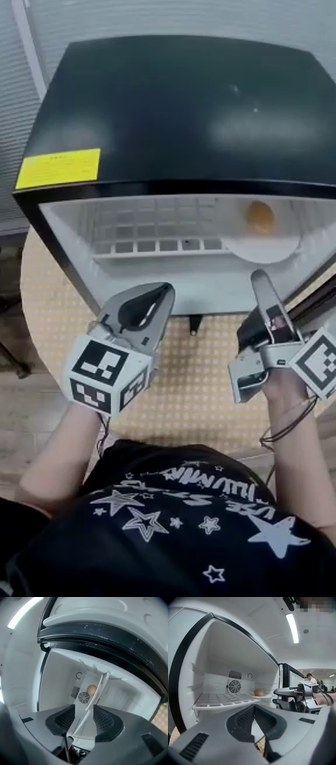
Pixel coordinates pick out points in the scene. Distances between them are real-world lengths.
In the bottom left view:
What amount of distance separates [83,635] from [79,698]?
1.093 feet

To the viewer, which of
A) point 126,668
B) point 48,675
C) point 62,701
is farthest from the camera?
point 62,701

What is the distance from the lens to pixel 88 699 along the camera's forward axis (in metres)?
0.316

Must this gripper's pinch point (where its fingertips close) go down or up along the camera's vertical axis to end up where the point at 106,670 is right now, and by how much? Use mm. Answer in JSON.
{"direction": "up", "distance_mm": 81}

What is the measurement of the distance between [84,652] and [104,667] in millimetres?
58

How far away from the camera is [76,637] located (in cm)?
6.2

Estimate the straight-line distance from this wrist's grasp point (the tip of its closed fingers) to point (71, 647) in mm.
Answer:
138

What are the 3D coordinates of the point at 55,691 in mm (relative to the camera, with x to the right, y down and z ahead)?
(-151, 58, 236)

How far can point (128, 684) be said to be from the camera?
132mm

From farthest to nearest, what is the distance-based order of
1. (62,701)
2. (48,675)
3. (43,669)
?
(62,701), (48,675), (43,669)

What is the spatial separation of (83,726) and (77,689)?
0.261m

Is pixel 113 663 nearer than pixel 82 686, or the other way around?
pixel 113 663

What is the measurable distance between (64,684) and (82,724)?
22.8 centimetres

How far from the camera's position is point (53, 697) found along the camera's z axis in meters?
0.235

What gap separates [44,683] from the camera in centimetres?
16.2

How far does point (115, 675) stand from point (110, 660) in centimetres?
5.2

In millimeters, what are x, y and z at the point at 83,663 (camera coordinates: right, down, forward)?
(-2, -54, 152)

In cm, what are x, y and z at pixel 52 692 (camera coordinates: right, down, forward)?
(-15.7, 5.7, 21.6)

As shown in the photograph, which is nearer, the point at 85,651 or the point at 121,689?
the point at 85,651

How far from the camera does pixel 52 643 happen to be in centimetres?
12.0

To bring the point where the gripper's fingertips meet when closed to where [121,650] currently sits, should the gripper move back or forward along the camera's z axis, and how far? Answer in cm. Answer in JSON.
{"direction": "back", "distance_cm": 5.5}

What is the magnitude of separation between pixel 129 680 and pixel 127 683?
0.133ft

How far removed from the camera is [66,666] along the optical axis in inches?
9.24

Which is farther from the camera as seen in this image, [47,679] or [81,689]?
[81,689]

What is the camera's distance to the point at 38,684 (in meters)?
0.151

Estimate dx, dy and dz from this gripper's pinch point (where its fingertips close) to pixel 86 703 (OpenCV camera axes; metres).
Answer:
(0.029, 0.103, 0.217)

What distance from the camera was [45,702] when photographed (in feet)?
0.626
